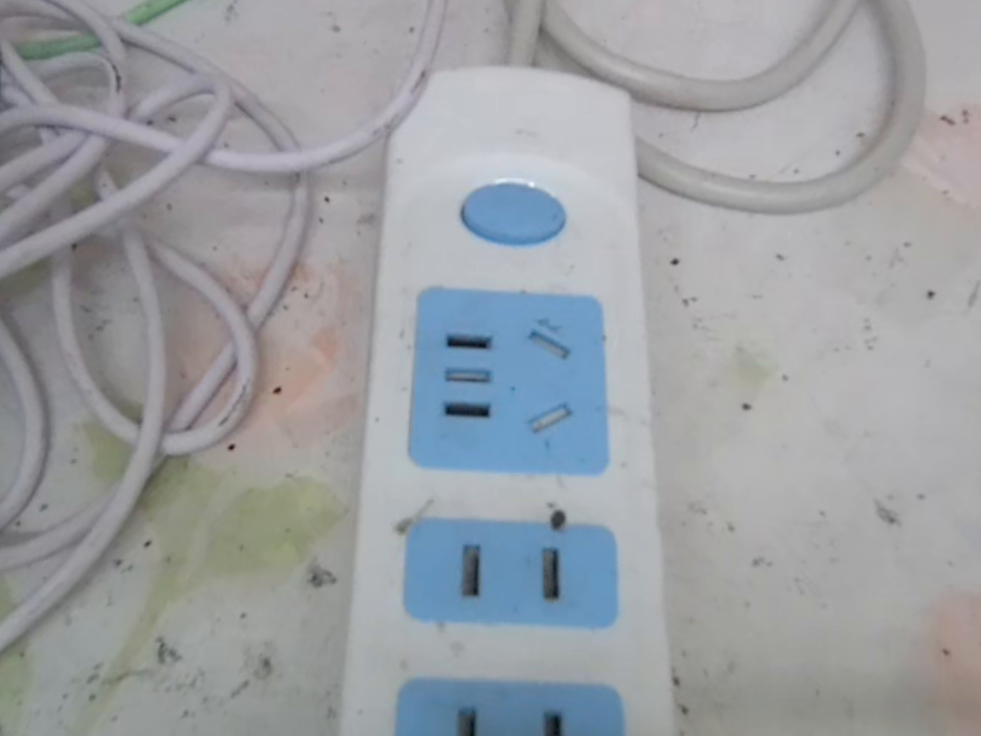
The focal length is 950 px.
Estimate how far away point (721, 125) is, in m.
0.237
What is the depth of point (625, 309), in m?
0.176
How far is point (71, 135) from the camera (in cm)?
18.8
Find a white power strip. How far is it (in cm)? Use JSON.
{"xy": [503, 698], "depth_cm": 14.3}
